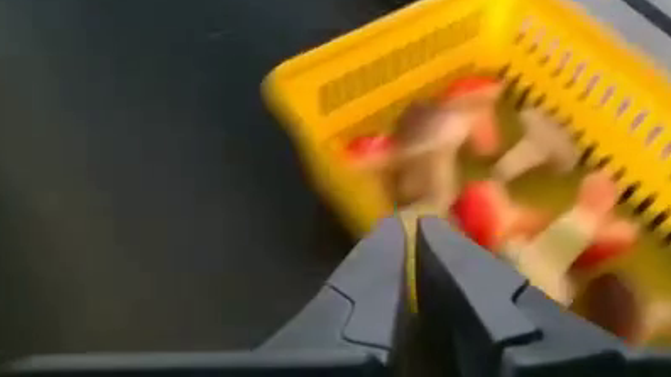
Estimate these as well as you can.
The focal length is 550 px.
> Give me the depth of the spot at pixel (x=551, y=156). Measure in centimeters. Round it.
approximately 21 cm
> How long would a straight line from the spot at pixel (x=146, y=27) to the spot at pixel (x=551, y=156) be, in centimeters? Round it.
approximately 20 cm
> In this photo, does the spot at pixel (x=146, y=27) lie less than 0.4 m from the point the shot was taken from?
yes
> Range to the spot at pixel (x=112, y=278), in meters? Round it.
approximately 0.20 m
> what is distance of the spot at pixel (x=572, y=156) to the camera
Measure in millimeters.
approximately 208 mm
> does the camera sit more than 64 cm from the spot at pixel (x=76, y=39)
no
